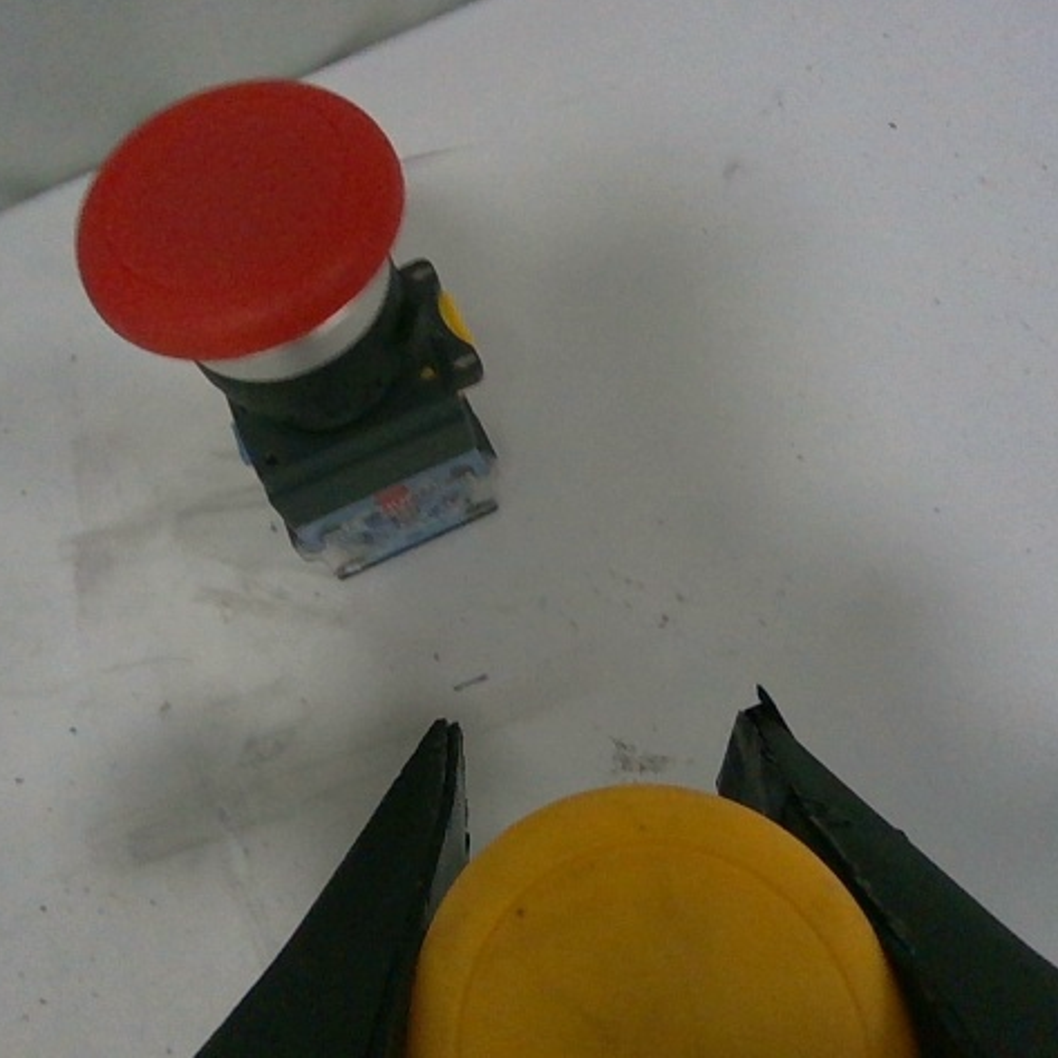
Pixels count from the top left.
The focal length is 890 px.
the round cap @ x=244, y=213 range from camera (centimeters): 10
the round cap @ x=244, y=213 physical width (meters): 0.04
